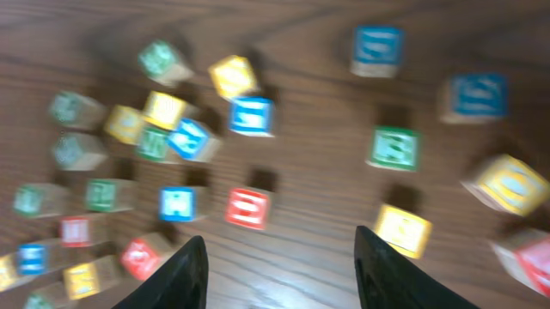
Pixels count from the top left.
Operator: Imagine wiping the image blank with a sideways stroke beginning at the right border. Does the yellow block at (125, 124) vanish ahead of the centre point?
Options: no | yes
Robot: no
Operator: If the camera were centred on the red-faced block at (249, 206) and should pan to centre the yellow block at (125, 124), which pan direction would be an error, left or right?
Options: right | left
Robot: right
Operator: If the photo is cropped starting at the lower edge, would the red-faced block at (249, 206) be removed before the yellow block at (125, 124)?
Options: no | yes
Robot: yes
